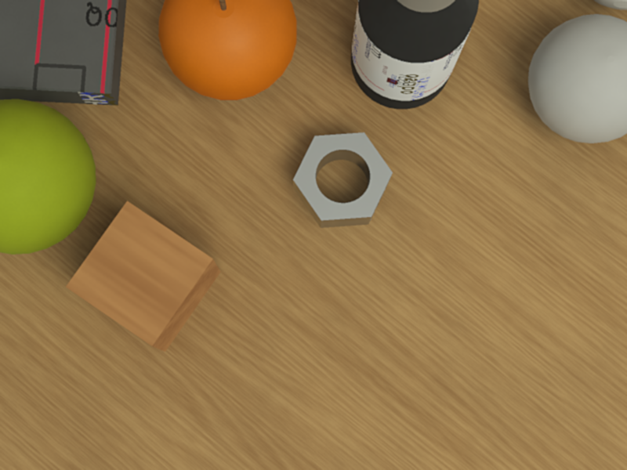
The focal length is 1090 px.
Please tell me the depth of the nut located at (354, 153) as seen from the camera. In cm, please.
49
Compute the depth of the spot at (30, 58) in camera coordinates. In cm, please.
49
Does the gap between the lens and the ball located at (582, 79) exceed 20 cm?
yes
